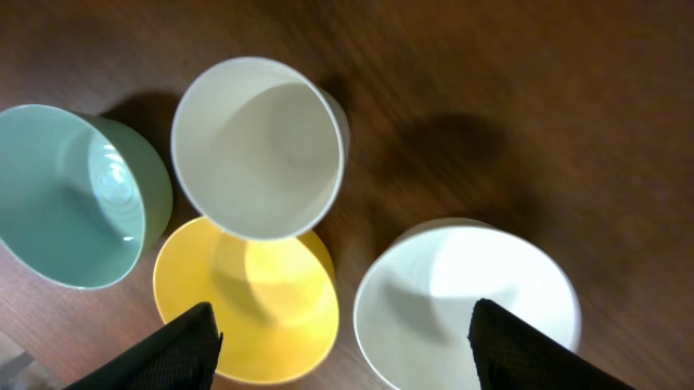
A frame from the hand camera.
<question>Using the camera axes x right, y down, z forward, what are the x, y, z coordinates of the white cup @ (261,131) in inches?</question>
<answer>(-2.1, -1.6, 8.6)</answer>
